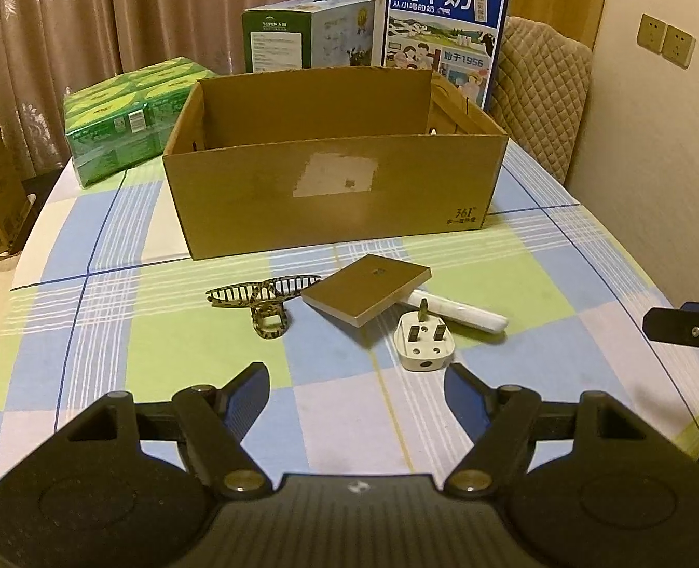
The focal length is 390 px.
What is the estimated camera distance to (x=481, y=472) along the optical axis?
0.062m

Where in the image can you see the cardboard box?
[332, 189]

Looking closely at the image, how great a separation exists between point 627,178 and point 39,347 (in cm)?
122.0

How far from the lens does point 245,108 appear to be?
474 millimetres

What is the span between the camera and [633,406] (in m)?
0.279

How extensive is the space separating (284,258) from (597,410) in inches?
13.89

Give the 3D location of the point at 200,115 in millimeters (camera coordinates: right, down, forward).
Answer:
(-185, -207, 421)

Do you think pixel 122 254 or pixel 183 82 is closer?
pixel 122 254

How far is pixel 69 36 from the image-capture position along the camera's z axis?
0.964 metres

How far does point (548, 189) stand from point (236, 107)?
466 mm

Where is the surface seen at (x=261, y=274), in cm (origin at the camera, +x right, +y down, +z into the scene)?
(-8.9, -1.0, 38.4)

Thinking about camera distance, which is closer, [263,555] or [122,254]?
[263,555]

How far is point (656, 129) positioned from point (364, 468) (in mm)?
991

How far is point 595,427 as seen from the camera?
0.069 meters

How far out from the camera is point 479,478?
61mm

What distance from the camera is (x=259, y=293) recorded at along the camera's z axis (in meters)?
0.353

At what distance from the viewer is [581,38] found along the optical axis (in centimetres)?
73.9

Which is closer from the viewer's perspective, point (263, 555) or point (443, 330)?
point (263, 555)
